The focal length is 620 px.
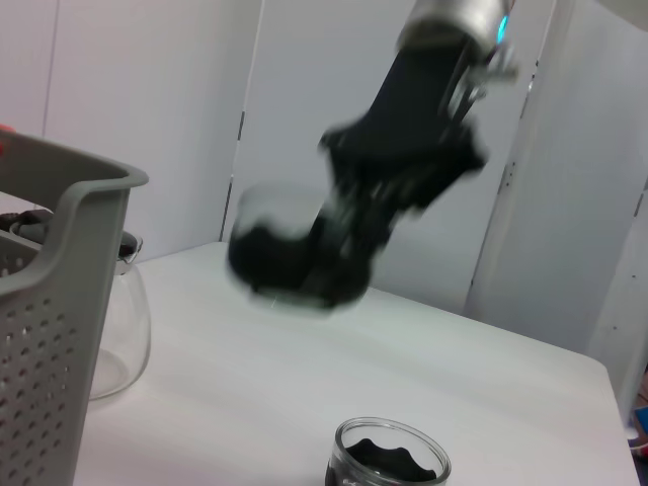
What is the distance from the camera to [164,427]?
0.458 meters

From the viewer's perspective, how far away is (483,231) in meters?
0.907

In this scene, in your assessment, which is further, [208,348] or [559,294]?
[559,294]

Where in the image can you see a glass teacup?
[289,248]

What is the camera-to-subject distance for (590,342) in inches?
36.57

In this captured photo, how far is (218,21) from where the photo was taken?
830 millimetres

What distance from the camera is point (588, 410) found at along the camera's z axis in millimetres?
666

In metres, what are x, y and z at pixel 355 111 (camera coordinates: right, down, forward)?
(0.058, -0.203, 0.927)

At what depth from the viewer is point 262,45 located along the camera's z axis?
3.107 ft

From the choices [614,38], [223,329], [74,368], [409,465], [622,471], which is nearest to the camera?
[74,368]

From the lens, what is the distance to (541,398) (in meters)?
0.669

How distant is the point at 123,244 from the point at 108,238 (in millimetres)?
168

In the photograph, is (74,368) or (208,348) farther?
(208,348)

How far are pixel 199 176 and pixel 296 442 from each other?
0.514m

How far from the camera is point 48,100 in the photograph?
589 millimetres

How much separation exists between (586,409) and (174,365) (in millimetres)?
434

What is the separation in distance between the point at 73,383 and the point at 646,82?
85.3 cm

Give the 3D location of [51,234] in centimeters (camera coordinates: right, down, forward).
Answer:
(-11.2, -0.5, 26.3)
